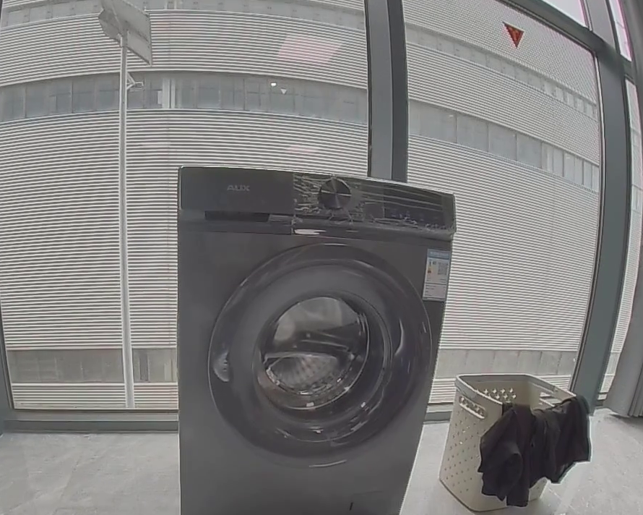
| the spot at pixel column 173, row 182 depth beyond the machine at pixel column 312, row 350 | 0.425m |
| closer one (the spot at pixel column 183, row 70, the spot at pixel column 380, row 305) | the spot at pixel column 380, row 305 |
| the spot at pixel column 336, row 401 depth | 0.839m |
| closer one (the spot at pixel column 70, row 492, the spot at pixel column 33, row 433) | the spot at pixel column 70, row 492 |
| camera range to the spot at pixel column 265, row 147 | 1.382m |
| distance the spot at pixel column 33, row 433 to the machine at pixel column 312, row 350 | 1.117m |
